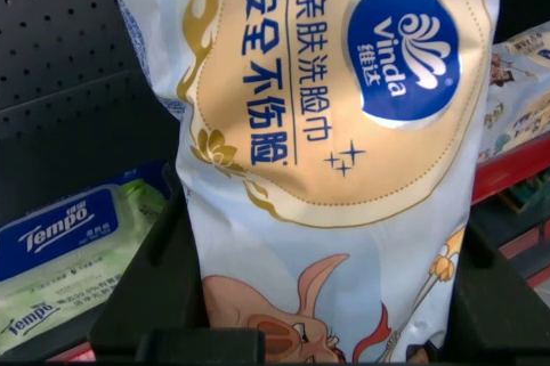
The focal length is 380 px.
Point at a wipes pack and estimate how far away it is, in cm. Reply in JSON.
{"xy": [41, 266], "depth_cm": 28.3}
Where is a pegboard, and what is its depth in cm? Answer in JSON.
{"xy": [25, 62], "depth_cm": 42.2}
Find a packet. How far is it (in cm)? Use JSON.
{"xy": [543, 96], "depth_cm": 33.9}
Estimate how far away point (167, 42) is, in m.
0.076
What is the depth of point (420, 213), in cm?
7.8
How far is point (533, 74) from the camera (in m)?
0.337
